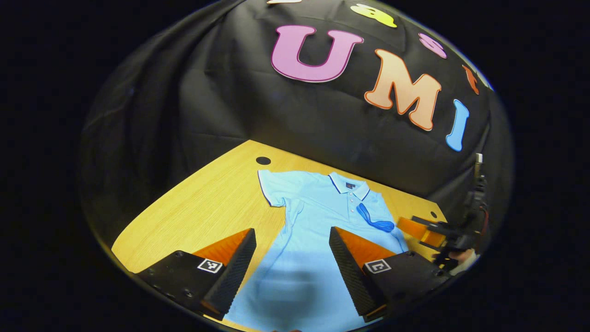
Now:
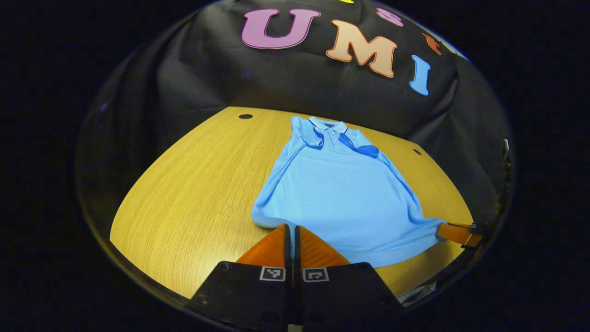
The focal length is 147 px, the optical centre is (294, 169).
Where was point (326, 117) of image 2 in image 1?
[348, 172]
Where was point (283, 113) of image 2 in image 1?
[304, 162]
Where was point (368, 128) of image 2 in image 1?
[389, 186]
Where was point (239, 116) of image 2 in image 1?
[257, 159]
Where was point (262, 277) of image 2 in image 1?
on the gripper
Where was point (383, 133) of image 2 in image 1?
[404, 191]
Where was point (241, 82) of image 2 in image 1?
[266, 116]
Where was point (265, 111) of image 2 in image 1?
[285, 156]
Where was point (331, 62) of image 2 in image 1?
[367, 107]
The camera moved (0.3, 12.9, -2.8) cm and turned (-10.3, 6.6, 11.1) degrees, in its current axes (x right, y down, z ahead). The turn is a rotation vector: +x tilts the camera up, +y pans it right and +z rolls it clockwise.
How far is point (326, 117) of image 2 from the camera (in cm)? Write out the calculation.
Same point in image 1: (348, 172)
Lens distortion: too large to triangulate
Depth ≈ 61.0 cm
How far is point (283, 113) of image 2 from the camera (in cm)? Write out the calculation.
Same point in image 1: (304, 162)
Lens distortion: too large to triangulate
Depth ≈ 57.6 cm
